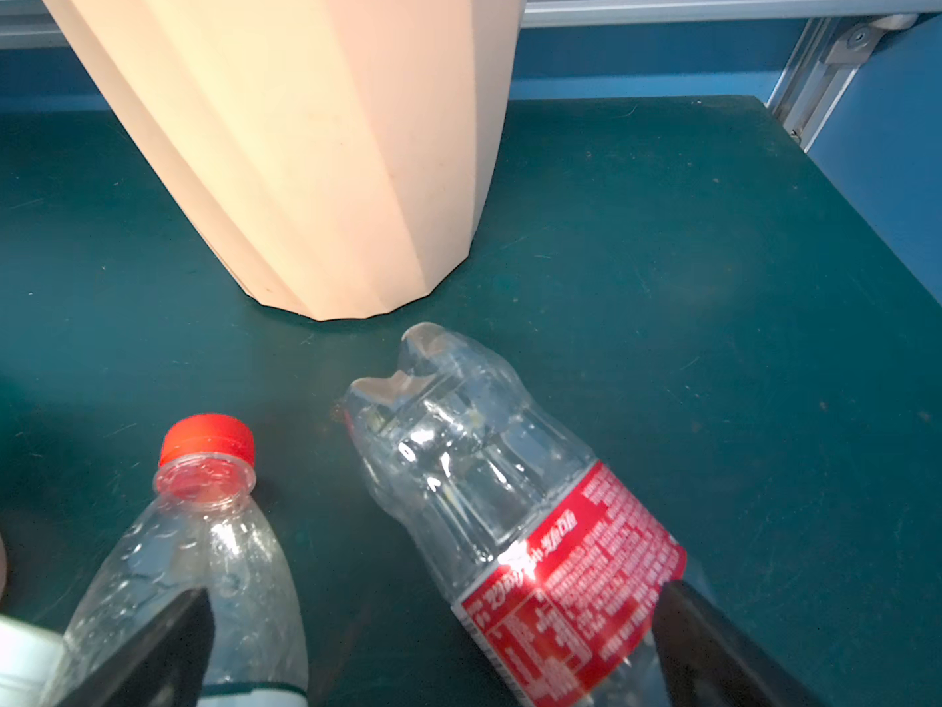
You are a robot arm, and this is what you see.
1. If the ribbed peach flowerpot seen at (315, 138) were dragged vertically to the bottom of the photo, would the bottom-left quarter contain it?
Yes
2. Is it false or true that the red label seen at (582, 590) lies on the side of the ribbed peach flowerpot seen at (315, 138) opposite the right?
False
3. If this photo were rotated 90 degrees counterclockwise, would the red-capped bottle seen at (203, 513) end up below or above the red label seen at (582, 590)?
Below
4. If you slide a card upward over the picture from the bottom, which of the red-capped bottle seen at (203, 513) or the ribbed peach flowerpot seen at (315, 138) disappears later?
The ribbed peach flowerpot
